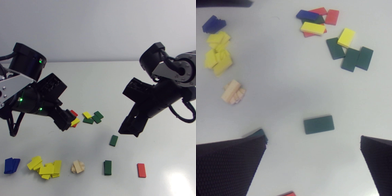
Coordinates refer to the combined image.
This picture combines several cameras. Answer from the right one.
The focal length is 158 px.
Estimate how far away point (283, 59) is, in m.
0.265
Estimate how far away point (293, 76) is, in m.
0.254
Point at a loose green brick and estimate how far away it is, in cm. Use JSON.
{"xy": [319, 124], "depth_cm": 22.5}
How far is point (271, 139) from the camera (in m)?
0.228
